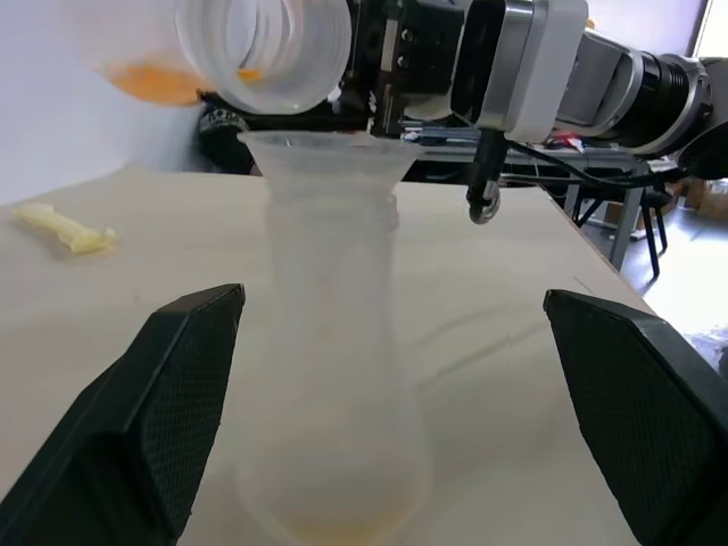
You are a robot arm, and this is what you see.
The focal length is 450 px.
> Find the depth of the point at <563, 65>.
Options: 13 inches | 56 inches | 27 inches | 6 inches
6 inches
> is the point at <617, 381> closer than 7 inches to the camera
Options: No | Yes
Yes
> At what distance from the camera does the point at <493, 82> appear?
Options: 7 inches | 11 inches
7 inches
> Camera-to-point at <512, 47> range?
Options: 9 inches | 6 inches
6 inches
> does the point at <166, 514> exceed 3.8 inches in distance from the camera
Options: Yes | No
No
